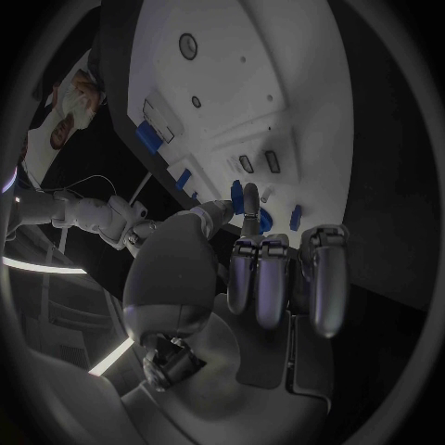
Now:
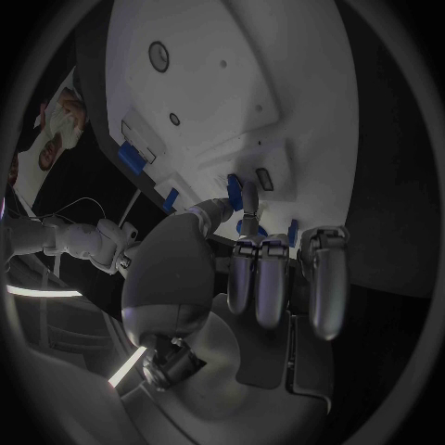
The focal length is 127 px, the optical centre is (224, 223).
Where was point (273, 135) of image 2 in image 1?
[282, 123]
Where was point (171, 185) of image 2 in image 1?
[184, 166]
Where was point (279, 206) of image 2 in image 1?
[285, 191]
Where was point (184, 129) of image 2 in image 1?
[203, 111]
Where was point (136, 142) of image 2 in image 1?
[156, 121]
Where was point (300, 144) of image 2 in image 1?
[304, 132]
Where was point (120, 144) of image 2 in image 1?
[137, 124]
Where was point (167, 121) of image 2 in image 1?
[188, 104]
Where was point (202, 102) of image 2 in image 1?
[222, 89]
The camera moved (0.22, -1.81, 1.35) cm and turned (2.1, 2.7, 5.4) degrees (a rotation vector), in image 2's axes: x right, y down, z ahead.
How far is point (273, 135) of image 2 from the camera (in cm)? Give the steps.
Same point in image 1: (282, 123)
Lens distortion: too large to triangulate
Depth ≈ 8.4 cm
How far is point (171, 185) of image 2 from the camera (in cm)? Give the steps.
Same point in image 1: (184, 166)
Lens distortion: too large to triangulate
Depth ≈ 23.4 cm
